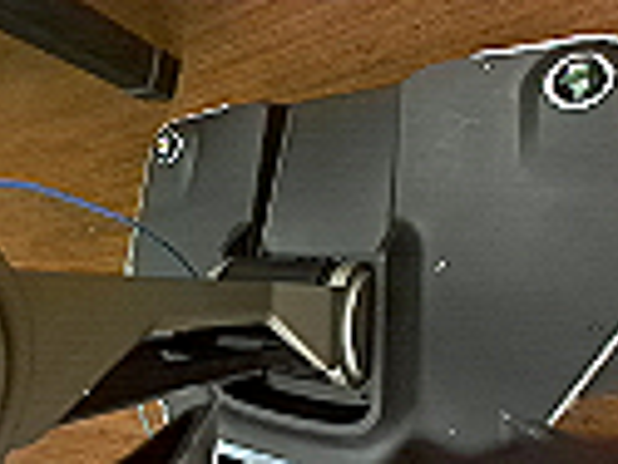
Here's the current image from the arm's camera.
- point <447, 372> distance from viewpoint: 42 cm.
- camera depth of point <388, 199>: 53 cm.
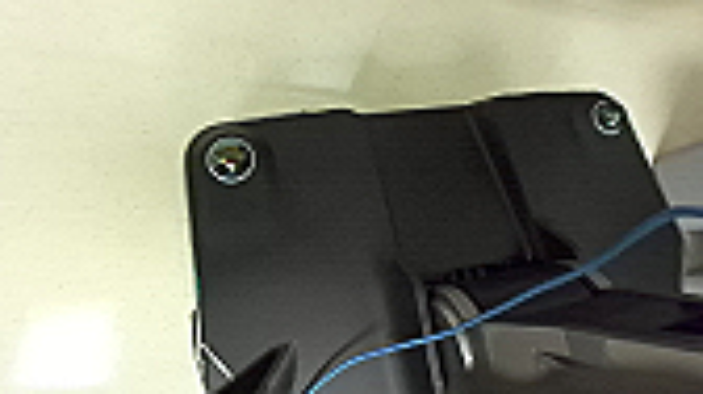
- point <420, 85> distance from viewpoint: 85 cm.
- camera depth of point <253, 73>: 78 cm.
